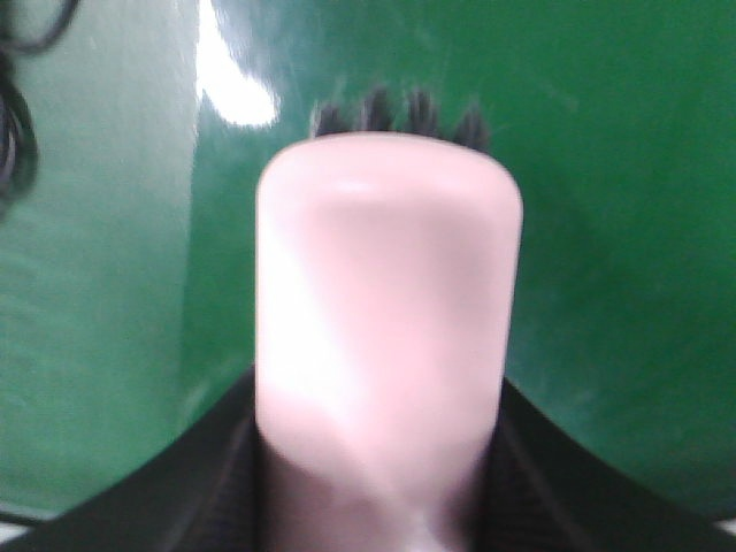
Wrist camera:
Any idea how far the point at (100, 225) is from the point at (533, 163)? I need it in millimeters. No need to be exact. Around 170 mm
Guess how far the point at (59, 258) is from the lens. I need it in millimeters. No need to be exact. Around 233 mm
For the point at (475, 247) and the point at (100, 225), which is farther from the camera? The point at (100, 225)
Which sits in front relative to the camera, the point at (533, 163) or the point at (449, 443)? The point at (449, 443)
distance from camera to the point at (731, 273)? I need it in millimeters. No need to be exact. Around 218 mm
From the camera, how far is the point at (329, 54)? I need it in millimeters. No need to be exact. Around 207 mm
